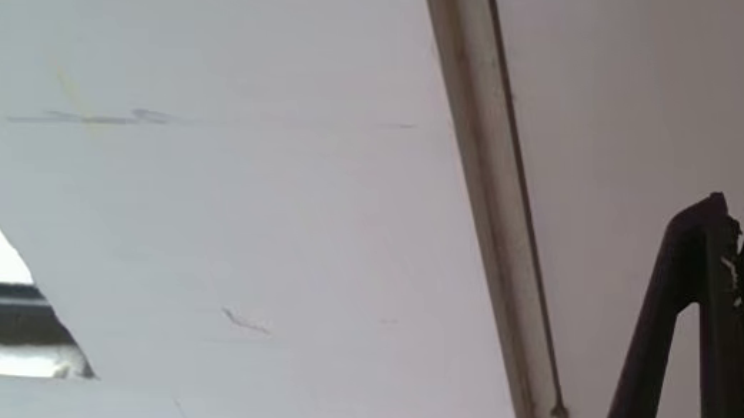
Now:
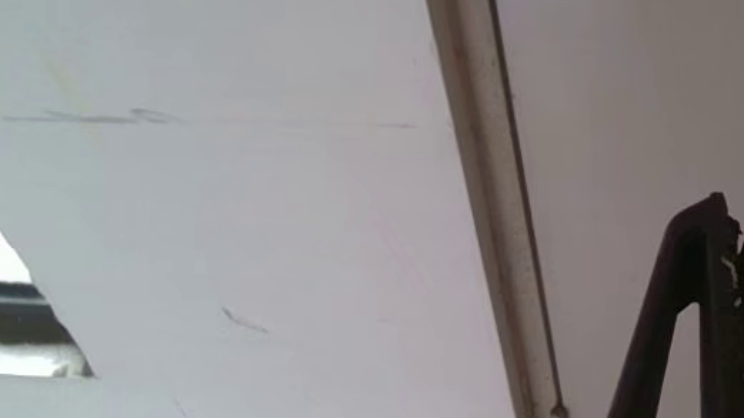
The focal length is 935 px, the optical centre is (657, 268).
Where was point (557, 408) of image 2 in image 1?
[557, 409]
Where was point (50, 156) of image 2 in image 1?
[51, 156]
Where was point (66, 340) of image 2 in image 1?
[67, 341]
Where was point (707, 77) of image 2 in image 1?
[707, 78]
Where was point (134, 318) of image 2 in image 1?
[135, 319]
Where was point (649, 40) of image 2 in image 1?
[648, 41]
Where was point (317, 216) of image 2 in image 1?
[318, 216]
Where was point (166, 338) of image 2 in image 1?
[166, 339]
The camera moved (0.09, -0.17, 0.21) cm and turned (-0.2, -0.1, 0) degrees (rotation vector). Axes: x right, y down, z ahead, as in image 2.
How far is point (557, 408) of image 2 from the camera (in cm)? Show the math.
In image 1: (557, 409)
Lens distortion: small
Corrected for the turn = (557, 409) rotated by (0.2, 0.1, 0) degrees = (559, 406)
Disparity in x = 559 - 557 = 2 px, too small to triangulate
Depth ≈ 86.6 cm
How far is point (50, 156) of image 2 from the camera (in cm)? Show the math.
In image 1: (51, 156)
Lens distortion: small
Corrected for the turn = (51, 156) rotated by (0.2, 0.1, 0) degrees = (53, 153)
Disparity in x = 53 - 50 = 3 px, too small to triangulate
Depth ≈ 68.8 cm
